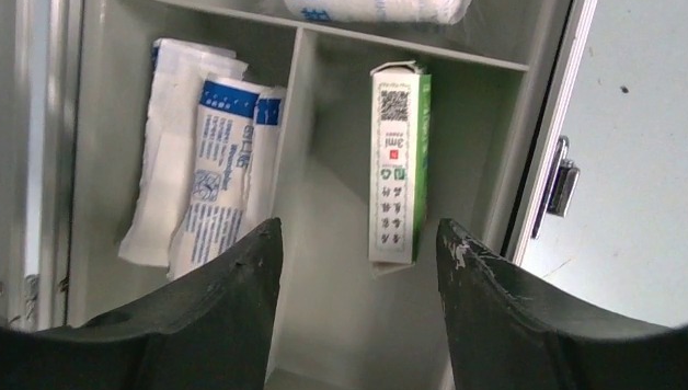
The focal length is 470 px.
Give the 3D distance separating pixel (x=195, y=14) and pixel (x=594, y=103). Answer in mm. -> roughly 186 millimetres
How far off is pixel (x=195, y=14) from whoever took this picture (mm)? -> roughly 166 millimetres
Tell me the distance between the camera and pixel (x=36, y=218). Answer in mm. -> roughly 166 millimetres
Tell me the distance between the camera and pixel (x=594, y=103). Answer in mm. -> roughly 224 millimetres
Tell me how much more distant pixel (x=661, y=171) is than pixel (x=195, y=152). Answer in mm. -> roughly 53 millimetres
